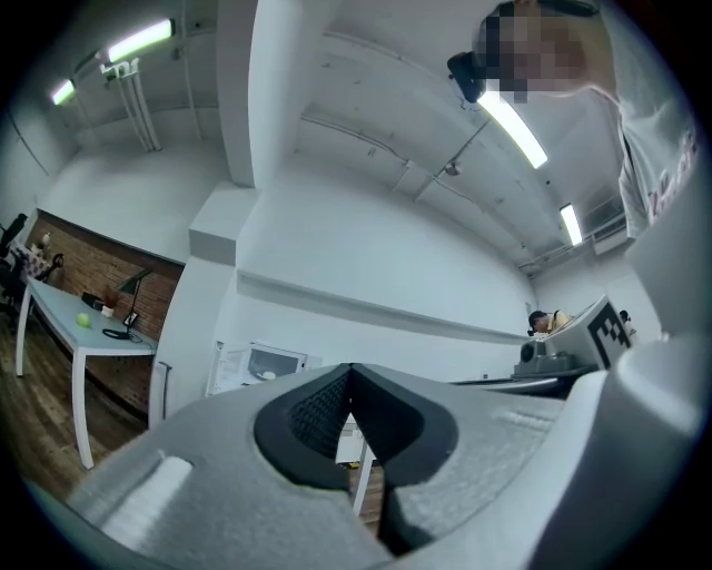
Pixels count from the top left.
Q1. Let me check the distance from the spot at pixel (293, 227) to the spot at pixel (407, 131).
(A) 8.0 feet (B) 15.9 feet (C) 5.7 feet (D) 11.3 feet
A1. (C)

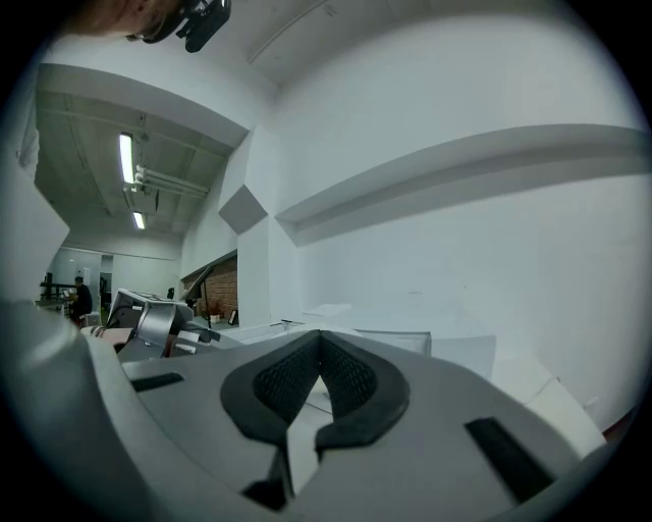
Q2. Let me check the distance from the spot at pixel (382, 254) to the spot at pixel (193, 217).
(A) 14.7 feet (B) 26.7 feet
A2. (A)

